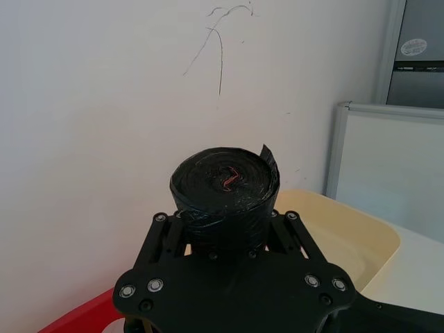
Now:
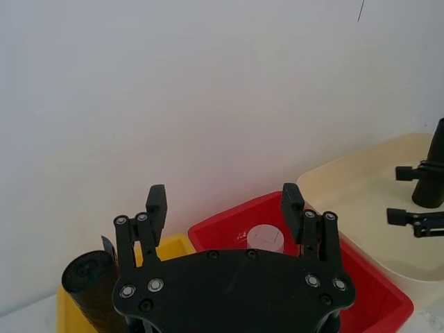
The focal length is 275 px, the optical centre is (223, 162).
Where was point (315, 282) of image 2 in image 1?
on the gripper
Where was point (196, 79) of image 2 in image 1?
[38, 158]
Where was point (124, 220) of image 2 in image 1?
on the gripper
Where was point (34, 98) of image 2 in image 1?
out of view
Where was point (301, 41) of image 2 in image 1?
[162, 115]
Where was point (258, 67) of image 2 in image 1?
[116, 142]
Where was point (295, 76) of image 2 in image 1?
[162, 148]
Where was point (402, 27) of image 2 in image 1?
[263, 100]
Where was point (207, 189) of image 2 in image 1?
[70, 275]
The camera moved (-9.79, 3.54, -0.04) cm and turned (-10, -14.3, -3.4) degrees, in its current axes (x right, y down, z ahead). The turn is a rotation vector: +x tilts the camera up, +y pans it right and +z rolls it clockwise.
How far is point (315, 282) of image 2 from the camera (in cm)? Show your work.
In image 1: it moves with the camera, so can't triangulate
Depth ~ 10.5 cm
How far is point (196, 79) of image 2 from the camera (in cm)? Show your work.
In image 1: (38, 158)
Lens distortion: small
With the camera's turn undone = (38, 158) rotated by (10, 14.3, 3.4) degrees = (124, 105)
Disparity in x = 124 - 196 = -72 px
Pixels from centre = 124 - 223 = -99 px
Depth = (focal length * move right - pixels from centre * move ahead) / disparity = (275 * (-9.79) - (-99) * (-0.04)) / (-72) = (-2692.25 - 3.96) / (-72) = -2696.21 / (-72) = 37.4 cm
